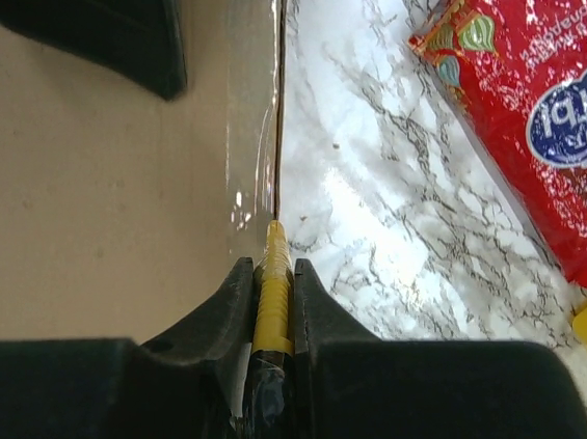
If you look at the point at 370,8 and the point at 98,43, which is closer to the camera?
the point at 98,43

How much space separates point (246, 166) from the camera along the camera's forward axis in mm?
200

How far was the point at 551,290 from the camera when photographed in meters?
0.300

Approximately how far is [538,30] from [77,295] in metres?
0.279

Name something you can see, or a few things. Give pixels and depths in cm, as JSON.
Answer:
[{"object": "yellow cutter", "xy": [273, 273], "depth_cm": 12.7}]

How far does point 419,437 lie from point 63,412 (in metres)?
0.027

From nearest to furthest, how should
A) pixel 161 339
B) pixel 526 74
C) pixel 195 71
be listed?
1. pixel 161 339
2. pixel 195 71
3. pixel 526 74

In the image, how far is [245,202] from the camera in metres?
0.202

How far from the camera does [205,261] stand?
0.202m

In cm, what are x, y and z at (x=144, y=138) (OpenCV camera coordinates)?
(-6.8, -3.7, 18.7)

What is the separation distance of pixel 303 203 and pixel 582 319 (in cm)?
21.8

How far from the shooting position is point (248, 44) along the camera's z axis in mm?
188

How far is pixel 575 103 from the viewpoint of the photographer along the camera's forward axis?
0.743ft

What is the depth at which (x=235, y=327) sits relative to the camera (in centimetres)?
8.7

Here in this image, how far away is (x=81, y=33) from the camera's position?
0.144 m

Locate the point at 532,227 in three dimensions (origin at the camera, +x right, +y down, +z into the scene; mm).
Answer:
(170, 6, 287)

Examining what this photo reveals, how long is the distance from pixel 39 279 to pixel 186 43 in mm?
132

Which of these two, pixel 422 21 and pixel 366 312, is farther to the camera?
pixel 366 312
